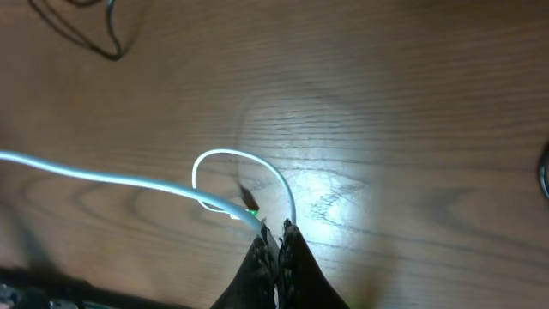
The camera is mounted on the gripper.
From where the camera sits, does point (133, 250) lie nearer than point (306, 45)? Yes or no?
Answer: No.
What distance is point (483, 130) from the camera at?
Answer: Point (483, 130) sits about 0.196 meters away.
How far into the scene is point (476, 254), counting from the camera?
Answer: 0.229 meters from the camera.
